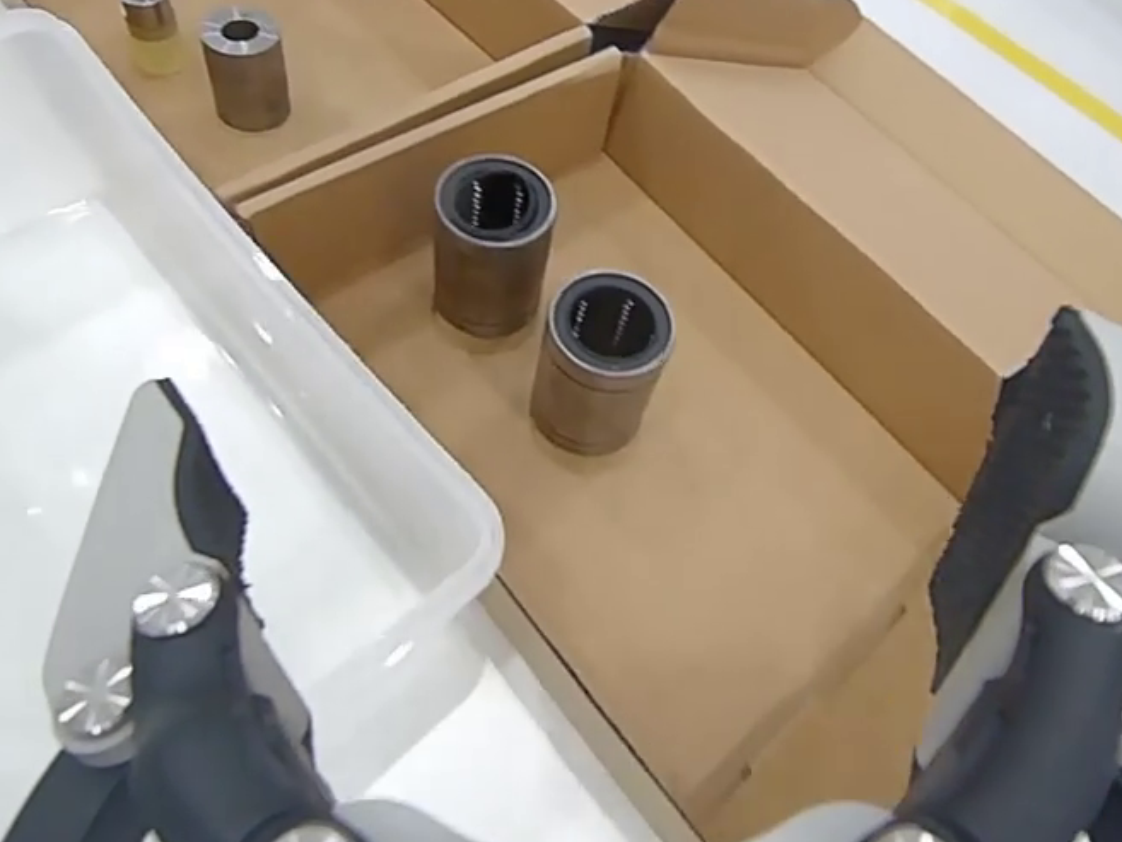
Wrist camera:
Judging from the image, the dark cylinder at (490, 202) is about 3.2 inches long.
